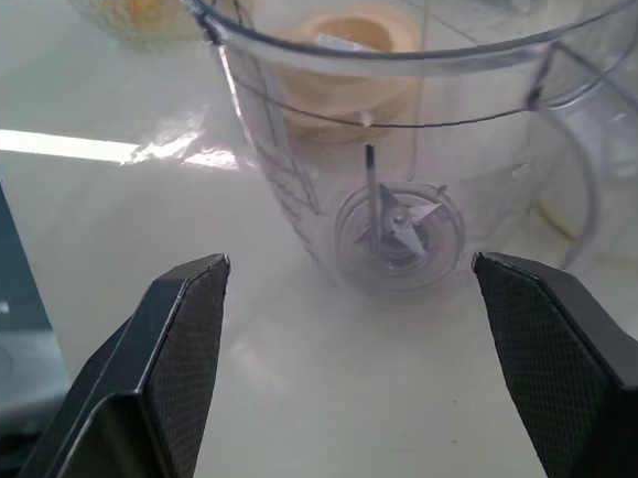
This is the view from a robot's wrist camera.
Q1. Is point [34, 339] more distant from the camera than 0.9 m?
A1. No

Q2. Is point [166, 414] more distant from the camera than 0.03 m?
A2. Yes

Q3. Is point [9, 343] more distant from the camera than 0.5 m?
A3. No

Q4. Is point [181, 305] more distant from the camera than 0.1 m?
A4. No

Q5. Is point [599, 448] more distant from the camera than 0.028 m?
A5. Yes

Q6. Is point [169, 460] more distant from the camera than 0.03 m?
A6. Yes

